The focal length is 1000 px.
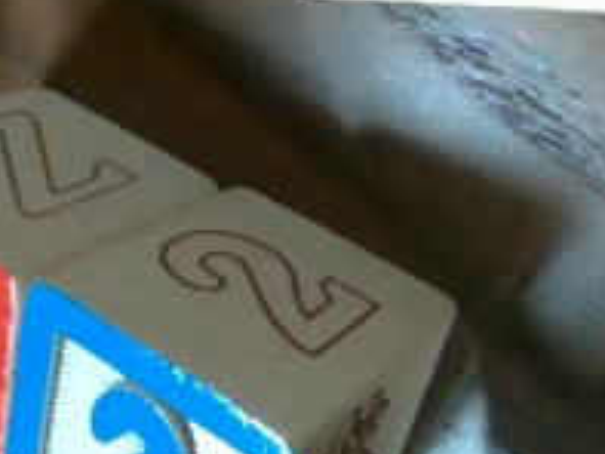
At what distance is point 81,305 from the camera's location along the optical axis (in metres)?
0.087

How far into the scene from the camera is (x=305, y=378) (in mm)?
85

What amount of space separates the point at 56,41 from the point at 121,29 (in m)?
0.011

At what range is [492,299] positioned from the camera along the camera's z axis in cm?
9.8

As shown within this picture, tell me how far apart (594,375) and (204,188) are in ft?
0.150

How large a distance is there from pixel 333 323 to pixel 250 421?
16 millimetres

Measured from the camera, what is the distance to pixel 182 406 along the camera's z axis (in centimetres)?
8.3

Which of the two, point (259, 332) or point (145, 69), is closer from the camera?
point (259, 332)

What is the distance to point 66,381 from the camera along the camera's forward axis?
90 mm

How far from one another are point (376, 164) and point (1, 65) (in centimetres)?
5.4

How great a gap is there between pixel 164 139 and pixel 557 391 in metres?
0.052

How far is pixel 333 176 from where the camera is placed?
10.4 cm

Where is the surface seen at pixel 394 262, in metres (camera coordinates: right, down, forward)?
(0.010, 0.004, 0.103)

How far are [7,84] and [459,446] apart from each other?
7.1 cm

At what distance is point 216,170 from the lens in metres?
0.113

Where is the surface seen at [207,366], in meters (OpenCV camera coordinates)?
(-0.008, 0.012, 0.084)

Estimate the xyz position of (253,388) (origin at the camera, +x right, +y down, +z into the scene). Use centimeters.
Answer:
(-0.4, 1.3, 8.3)

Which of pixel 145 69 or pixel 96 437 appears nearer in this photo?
pixel 96 437

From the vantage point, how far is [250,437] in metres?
0.080

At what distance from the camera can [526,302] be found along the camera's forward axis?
9.6 centimetres
